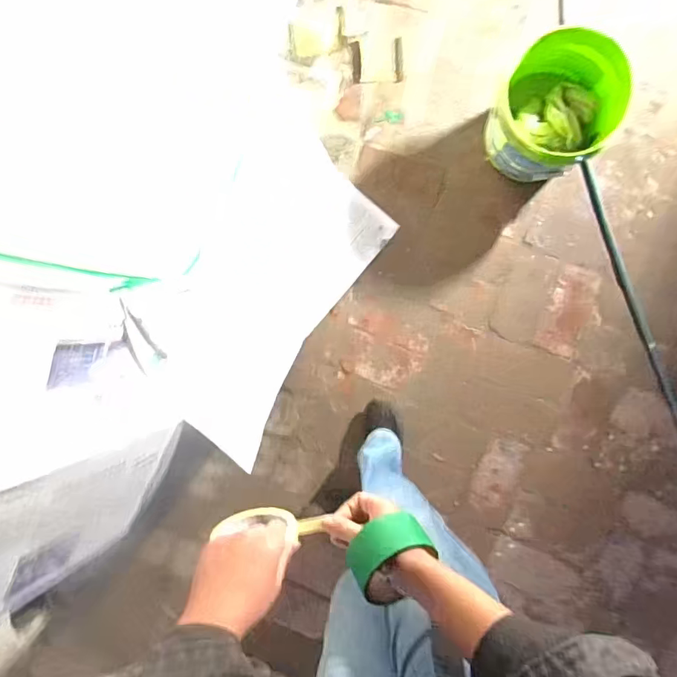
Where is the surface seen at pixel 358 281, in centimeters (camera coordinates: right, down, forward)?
(5.0, -14.6, 121.9)

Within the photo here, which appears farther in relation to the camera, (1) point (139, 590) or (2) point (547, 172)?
(1) point (139, 590)

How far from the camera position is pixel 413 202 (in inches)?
47.06

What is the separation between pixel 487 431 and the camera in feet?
3.93

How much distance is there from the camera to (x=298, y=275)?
3.801 feet

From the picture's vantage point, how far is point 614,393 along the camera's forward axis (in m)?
1.14

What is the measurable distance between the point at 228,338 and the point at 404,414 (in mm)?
487

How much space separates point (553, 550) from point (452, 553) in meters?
0.75

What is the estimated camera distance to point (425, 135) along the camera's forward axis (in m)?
1.15

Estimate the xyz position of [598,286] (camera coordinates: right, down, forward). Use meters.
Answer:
(0.603, -0.122, 1.111)

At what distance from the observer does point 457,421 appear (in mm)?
1214

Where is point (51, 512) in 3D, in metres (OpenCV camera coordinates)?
(-0.401, 0.243, 0.668)

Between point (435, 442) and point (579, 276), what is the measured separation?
53.2 centimetres

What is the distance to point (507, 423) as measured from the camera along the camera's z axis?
1.18 meters

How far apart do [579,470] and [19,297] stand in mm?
1252

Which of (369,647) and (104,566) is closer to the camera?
(369,647)

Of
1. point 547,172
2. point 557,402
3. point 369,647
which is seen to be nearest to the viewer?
point 369,647

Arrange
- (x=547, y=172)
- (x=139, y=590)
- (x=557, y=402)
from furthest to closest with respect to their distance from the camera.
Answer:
(x=139, y=590), (x=557, y=402), (x=547, y=172)

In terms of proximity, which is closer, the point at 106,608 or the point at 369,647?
the point at 369,647

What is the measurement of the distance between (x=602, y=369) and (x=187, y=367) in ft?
3.09

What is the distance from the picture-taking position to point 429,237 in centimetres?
119.7

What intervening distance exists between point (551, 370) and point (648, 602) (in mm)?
612

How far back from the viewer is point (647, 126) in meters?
1.12
